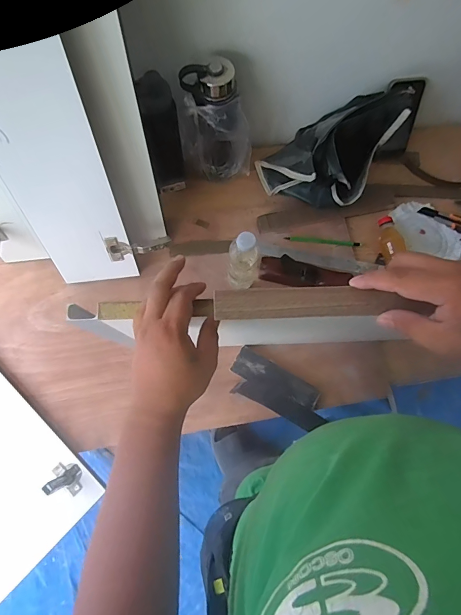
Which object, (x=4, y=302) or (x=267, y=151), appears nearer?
(x=4, y=302)

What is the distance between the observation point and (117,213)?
631 millimetres

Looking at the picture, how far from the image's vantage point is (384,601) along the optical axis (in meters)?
0.18

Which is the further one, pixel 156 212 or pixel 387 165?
pixel 387 165

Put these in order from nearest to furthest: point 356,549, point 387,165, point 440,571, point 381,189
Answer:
1. point 440,571
2. point 356,549
3. point 381,189
4. point 387,165

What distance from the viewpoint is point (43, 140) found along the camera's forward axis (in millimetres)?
515

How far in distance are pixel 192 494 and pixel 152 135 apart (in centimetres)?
110.2

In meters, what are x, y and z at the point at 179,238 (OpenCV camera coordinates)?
(-0.110, -0.147, 0.791)

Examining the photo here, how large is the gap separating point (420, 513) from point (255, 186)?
29.94 inches

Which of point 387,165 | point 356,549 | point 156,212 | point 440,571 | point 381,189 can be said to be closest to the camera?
point 440,571

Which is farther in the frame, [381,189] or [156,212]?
[381,189]

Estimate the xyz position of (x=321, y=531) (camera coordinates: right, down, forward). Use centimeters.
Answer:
(6.1, 15.0, 24.7)

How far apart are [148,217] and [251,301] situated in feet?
1.43

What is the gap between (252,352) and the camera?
733 millimetres

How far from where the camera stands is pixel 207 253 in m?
0.81

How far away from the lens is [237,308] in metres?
0.35

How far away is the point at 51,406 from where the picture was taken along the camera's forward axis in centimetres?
70.0

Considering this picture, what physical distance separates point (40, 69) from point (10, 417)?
0.81 metres

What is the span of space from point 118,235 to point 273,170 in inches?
14.64

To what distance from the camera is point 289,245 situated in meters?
0.81

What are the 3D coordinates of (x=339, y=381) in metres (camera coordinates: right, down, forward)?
(0.221, 0.151, 0.753)

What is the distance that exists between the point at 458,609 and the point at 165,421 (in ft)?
0.80

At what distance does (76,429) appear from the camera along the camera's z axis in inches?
27.17
